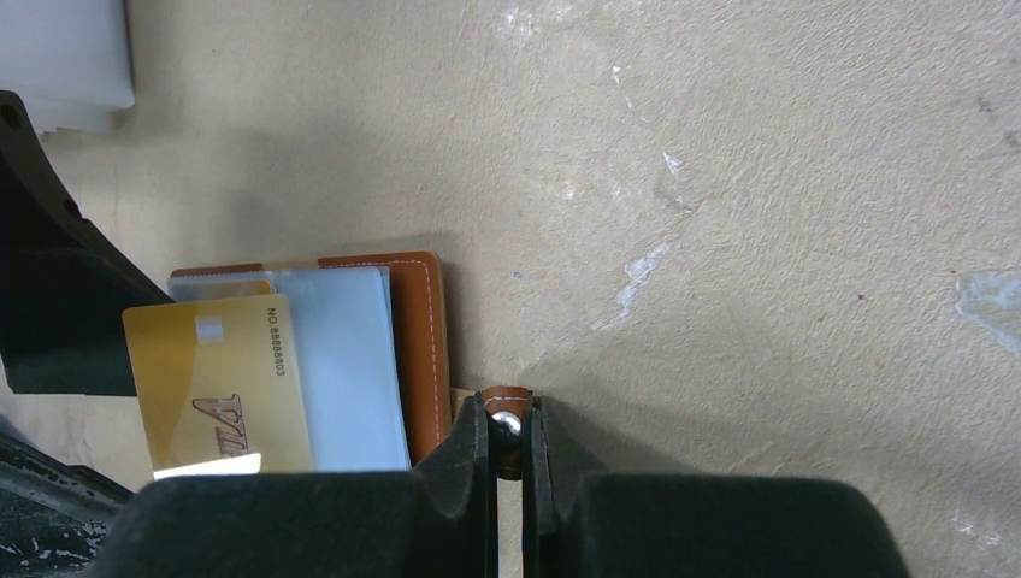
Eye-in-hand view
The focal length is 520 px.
To grasp the gold card @ (211, 348), what opening width is needed? No need to be exact. Say it as you would aloud.
Five centimetres
What's the depth of the gold card @ (211, 348) in this frame? No need to be exact. Say it as you would aloud.
Eighteen centimetres
